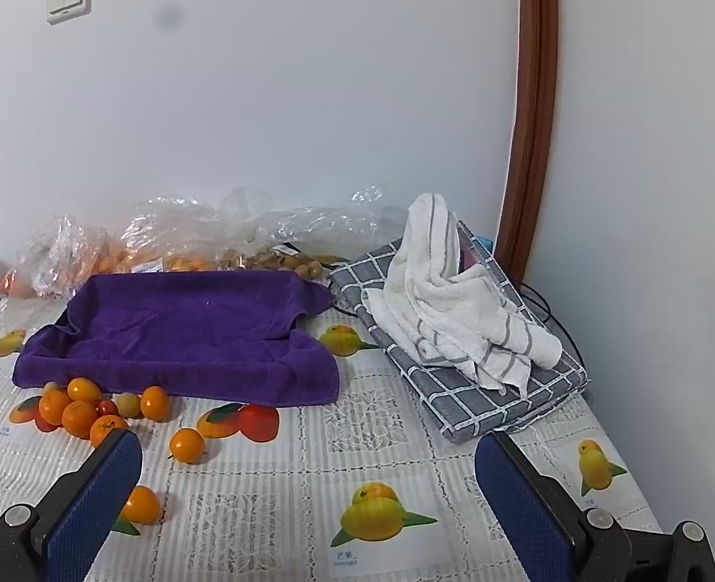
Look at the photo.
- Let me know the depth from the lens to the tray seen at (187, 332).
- Somewhere near 47 cm.
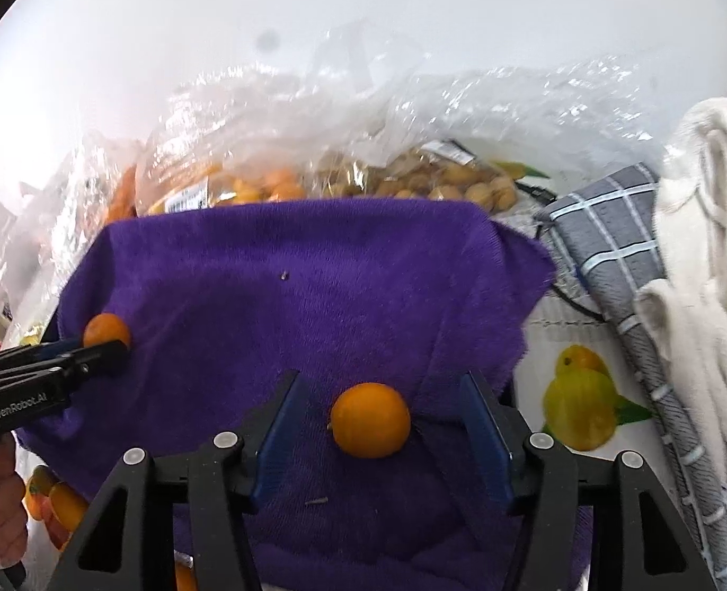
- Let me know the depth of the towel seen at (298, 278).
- Somewhere near 21 cm.
